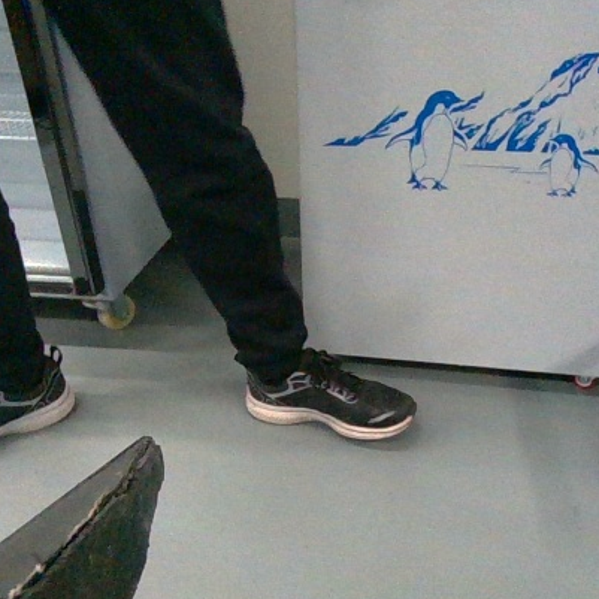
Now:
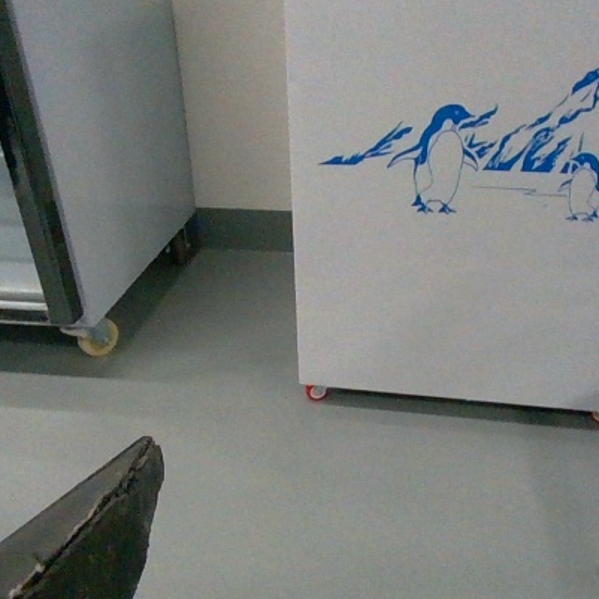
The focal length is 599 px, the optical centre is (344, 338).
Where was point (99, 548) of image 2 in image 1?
on the gripper
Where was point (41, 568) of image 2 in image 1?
on the gripper
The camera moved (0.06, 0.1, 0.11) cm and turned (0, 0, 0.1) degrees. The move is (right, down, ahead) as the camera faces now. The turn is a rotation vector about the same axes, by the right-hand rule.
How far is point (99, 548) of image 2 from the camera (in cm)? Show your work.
In image 1: it moves with the camera, so can't triangulate
Estimated depth ≈ 7.9 cm
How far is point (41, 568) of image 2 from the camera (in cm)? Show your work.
In image 1: it moves with the camera, so can't triangulate
Estimated depth ≈ 6.8 cm
